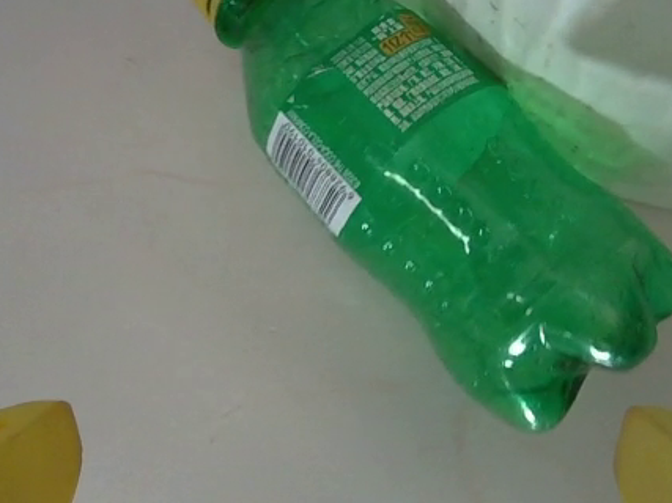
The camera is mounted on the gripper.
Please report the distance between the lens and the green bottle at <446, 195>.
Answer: 13.8 centimeters
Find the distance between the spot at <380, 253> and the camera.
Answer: 14.7 centimeters
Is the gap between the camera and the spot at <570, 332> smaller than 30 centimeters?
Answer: Yes
